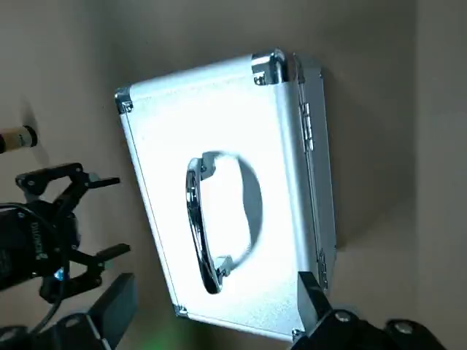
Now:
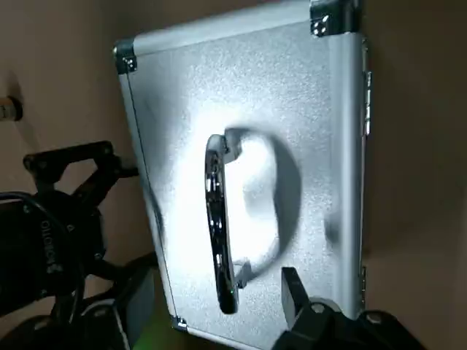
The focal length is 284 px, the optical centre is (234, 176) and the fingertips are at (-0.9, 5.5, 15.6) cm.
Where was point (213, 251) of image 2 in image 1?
[196, 249]
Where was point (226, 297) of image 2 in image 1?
[209, 282]
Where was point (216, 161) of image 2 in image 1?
[194, 178]
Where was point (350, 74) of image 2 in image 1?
[286, 111]
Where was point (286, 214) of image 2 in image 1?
[253, 217]
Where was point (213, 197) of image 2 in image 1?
[192, 206]
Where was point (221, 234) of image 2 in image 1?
[200, 235]
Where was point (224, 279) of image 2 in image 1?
[206, 269]
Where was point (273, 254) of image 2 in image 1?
[248, 247]
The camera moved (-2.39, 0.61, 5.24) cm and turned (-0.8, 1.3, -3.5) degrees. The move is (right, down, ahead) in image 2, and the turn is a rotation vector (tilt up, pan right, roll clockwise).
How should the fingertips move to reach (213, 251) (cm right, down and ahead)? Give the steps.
Match in image 1: (196, 249)
Lens distortion: small
Corrected for the turn = (196, 249) rotated by (0.8, -1.3, 3.5) degrees = (185, 242)
Parallax in x = 185 − 213 = -28 px
Pixels from centre = 185 − 234 = -49 px
Depth = (focal length × move right − pixels from centre × move ahead) / parallax = (284 × (-2.39) − (-49) × 5.24) / (-28) = (-678.76 − (-256.76)) / (-28) = -422 / (-28) = 15.1 cm
Right of the camera = (x − centre x) × depth / focal length = (213 − 234) × 15.1 / 284 = -1.1 cm
Down from the camera = (y − centre y) × depth / focal length = (251 − 176) × 15.1 / 284 = 4.0 cm
Offset = (right, down, depth) − fingertips = (-1.1, 4.0, 15.1) − (-0.9, 5.5, 15.6) = (-0.2, -1.5, -0.5) cm
Is that point where the fingertips would close? maybe
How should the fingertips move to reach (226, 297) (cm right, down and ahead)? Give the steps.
Match in image 1: (209, 282)
Lens distortion: small
Corrected for the turn = (209, 282) rotated by (0.8, -1.3, 3.5) degrees = (196, 276)
Parallax in x = 196 − 226 = -30 px
Pixels from centre = 196 − 234 = -38 px
Depth = (focal length × move right − pixels from centre × move ahead) / parallax = (284 × (-2.39) − (-38) × 5.24) / (-30) = (-678.76 − (-199.12)) / (-30) = -479.64 / (-30) = 16.0 cm
Right of the camera = (x − centre x) × depth / focal length = (226 − 234) × 16.0 / 284 = -0.5 cm
Down from the camera = (y − centre y) × depth / focal length = (297 − 176) × 16.0 / 284 = 6.8 cm
Offset = (right, down, depth) − fingertips = (-0.5, 6.8, 16.0) − (-0.9, 5.5, 15.6) = (0.4, 1.3, 0.4) cm
Is that point where the fingertips would close? maybe
